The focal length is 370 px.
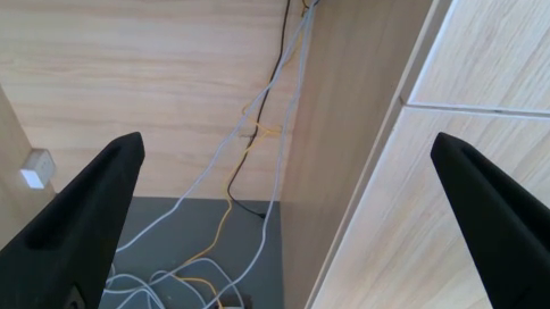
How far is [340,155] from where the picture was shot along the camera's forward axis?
21.78 inches

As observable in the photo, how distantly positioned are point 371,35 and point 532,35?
18.6 cm

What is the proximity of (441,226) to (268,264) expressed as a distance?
2.330 ft

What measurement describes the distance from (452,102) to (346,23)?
28.3 centimetres

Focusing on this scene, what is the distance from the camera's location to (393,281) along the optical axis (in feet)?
1.943

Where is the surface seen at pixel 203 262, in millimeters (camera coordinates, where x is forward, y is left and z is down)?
(1096, 205, 315)

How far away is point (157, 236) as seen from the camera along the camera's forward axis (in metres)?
1.136

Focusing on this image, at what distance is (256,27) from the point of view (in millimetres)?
828

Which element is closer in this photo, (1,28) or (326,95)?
(326,95)

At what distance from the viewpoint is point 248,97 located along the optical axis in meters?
0.955

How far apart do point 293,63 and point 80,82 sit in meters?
0.518

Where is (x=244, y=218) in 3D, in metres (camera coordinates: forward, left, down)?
(1.194, 0.094, 0.203)

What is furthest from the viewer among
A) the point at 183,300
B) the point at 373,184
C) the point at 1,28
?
the point at 183,300

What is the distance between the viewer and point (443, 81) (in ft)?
1.056

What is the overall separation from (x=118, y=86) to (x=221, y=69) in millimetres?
260

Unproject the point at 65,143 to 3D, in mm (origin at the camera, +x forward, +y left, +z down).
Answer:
(1062, 589, -29)

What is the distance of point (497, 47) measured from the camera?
29.9cm

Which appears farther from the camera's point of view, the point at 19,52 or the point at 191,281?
the point at 191,281

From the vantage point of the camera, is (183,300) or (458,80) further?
(183,300)

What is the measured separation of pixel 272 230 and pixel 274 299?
8.22 inches

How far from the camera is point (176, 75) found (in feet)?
2.985

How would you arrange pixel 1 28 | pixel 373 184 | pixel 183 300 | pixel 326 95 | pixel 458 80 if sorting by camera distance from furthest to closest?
pixel 183 300 > pixel 1 28 > pixel 326 95 > pixel 373 184 > pixel 458 80

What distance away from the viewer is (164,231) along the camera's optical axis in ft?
3.769
